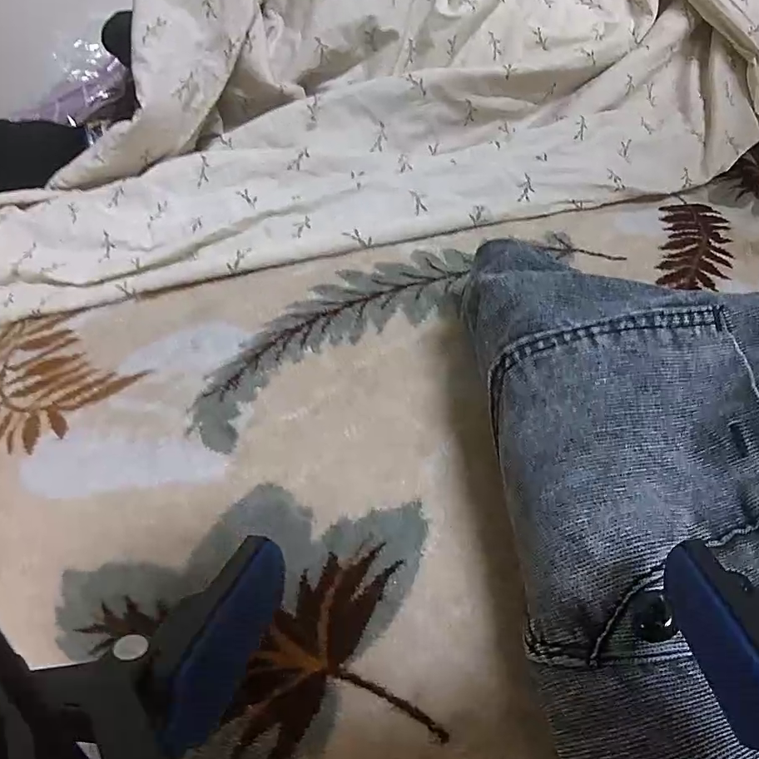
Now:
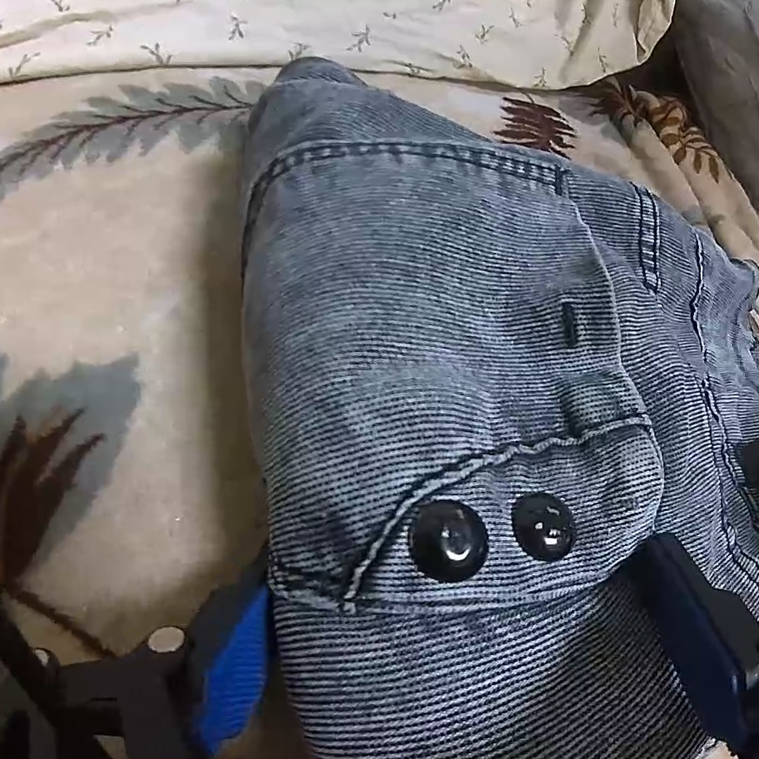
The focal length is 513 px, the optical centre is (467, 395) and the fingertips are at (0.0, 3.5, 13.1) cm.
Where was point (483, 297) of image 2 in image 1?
[674, 435]
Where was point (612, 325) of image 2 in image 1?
out of view
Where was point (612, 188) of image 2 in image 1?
out of view
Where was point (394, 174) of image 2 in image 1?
[594, 357]
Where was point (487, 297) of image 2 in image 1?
[677, 435]
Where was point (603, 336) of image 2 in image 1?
out of view
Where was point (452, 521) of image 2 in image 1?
[658, 604]
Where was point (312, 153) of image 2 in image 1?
[531, 347]
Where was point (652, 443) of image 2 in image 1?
out of view
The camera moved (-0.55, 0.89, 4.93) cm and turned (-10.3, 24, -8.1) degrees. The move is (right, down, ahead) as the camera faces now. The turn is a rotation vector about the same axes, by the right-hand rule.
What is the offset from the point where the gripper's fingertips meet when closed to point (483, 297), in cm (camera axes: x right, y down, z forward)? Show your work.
Same point in image 1: (674, 435)
Lens distortion: too large to triangulate
Depth ≈ 11.7 cm
Right of the camera = (x − centre x) × depth / focal length = (483 − 467) × 11.7 / 513 = 0.4 cm
Down from the camera = (y − centre y) × depth / focal length = (297 − 395) × 11.7 / 513 = -2.2 cm
From the fingertips = (right, down, depth) − fingertips = (0.4, -2.2, 11.7) − (0.0, 3.5, 13.1) = (0.4, -5.7, -1.4) cm
Is that point where the fingertips would close? no
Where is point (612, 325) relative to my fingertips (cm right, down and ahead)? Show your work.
Same point in image 1: out of view, so can't triangulate
Depth ≈ 13.0 cm
Right of the camera = (x − centre x) × depth / focal length = (612 − 467) × 13.0 / 513 = 3.7 cm
Down from the camera = (y − centre y) × depth / focal length = (325 − 395) × 13.0 / 513 = -1.8 cm
From the fingertips = (right, down, depth) − fingertips = (3.7, -1.8, 13.0) − (0.0, 3.5, 13.1) = (3.7, -5.3, -0.1) cm
Is that point where the fingertips would close? no
